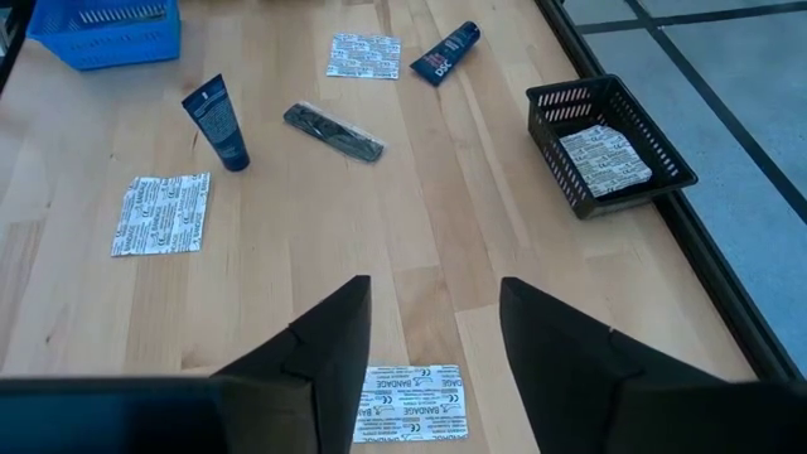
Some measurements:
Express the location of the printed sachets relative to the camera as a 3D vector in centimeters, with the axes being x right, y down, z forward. (-24.0, -1.0, 40.9)
